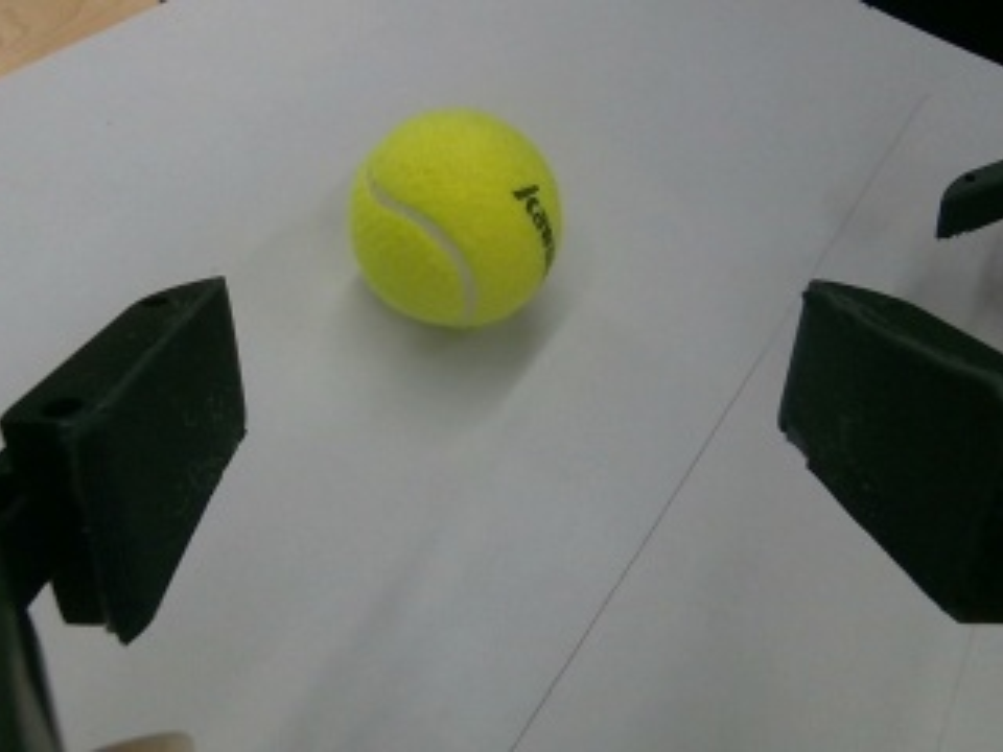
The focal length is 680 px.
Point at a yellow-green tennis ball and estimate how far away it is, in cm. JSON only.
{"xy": [452, 195], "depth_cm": 18.4}
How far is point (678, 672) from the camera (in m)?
0.18
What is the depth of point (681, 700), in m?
0.18
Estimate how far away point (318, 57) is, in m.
0.30
